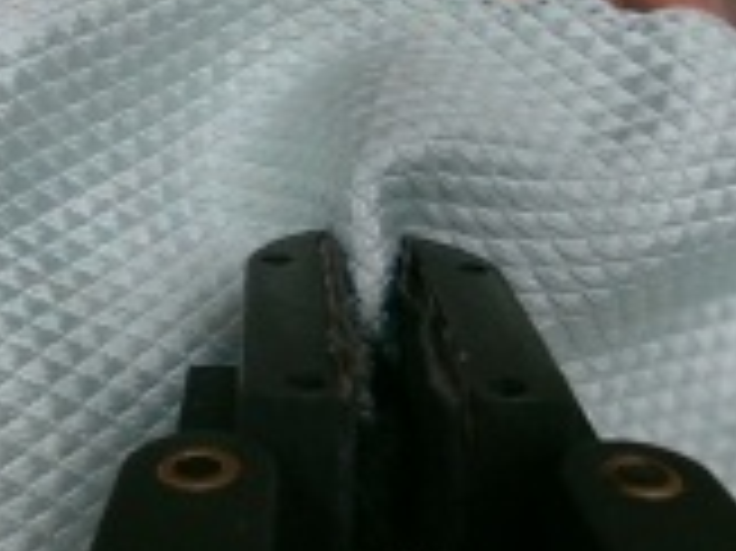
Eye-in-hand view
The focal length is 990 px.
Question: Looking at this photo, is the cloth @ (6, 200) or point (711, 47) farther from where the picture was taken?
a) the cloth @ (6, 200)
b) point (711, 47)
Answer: b

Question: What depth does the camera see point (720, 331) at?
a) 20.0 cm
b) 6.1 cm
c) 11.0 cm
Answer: c

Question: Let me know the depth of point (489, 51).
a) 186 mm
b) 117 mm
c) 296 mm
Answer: b

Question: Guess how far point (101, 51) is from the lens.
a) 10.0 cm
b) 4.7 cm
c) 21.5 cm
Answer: a

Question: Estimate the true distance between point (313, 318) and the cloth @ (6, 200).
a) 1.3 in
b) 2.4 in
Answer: a

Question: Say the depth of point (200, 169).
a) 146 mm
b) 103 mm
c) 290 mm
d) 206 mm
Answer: b

